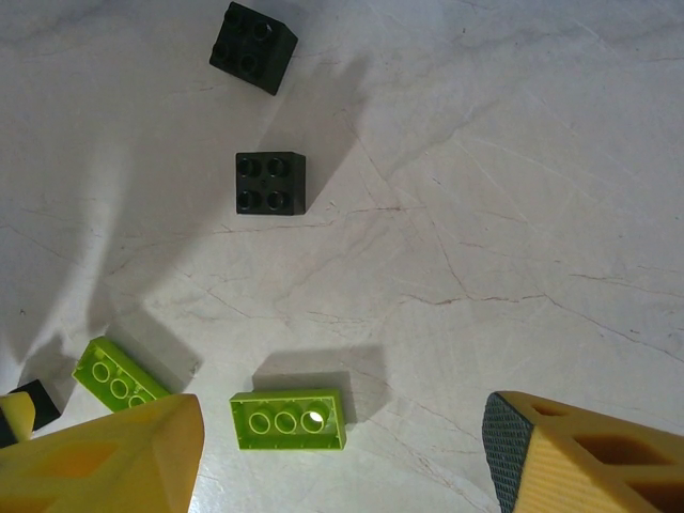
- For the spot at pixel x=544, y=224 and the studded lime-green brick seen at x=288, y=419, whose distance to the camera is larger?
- The studded lime-green brick seen at x=288, y=419 is the more distant one.
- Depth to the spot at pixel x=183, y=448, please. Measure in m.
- Roughly 0.083 metres from the viewpoint.
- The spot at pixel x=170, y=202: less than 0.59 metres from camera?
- Yes
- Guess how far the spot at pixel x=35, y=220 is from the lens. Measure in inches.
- Its depth is about 10.9 inches.
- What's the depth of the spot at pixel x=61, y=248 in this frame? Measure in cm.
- Maybe 27.4 centimetres.
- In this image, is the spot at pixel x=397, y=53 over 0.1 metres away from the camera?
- Yes
